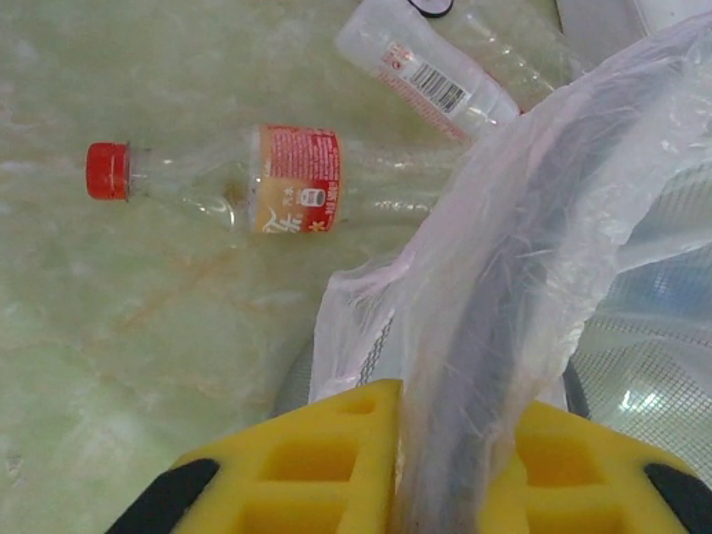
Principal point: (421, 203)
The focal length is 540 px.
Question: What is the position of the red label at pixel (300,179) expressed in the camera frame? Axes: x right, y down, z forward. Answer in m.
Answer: (-0.066, -0.013, 0.297)

